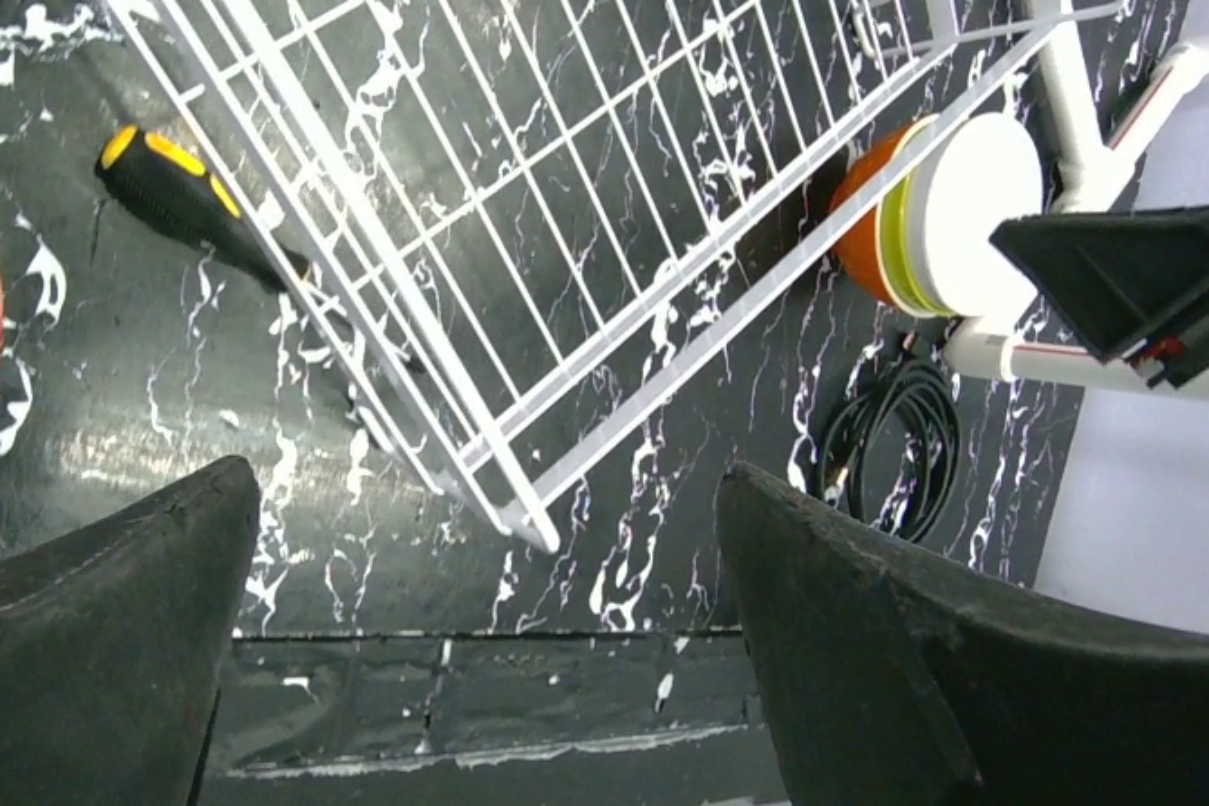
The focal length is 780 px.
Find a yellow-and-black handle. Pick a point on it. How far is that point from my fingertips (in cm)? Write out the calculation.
Where the fingertips would meet: at (485, 473), depth ≈ 14.9 cm
Yellow-and-black handle: at (158, 178), depth ≈ 27.3 cm
Ahead = object depth - fingertip depth = 27.3 - 14.9 = 12.4 cm
Right of the fingertips ≈ -11.7 cm
Down from the fingertips ≈ -8.9 cm
Distance = √(ahead² + right² + down²) = √(12.4² + (-11.7)² + (-8.9)²) = 19.2 cm
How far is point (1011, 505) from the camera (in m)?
0.68
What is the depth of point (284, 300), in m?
0.33
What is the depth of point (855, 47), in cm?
47.9
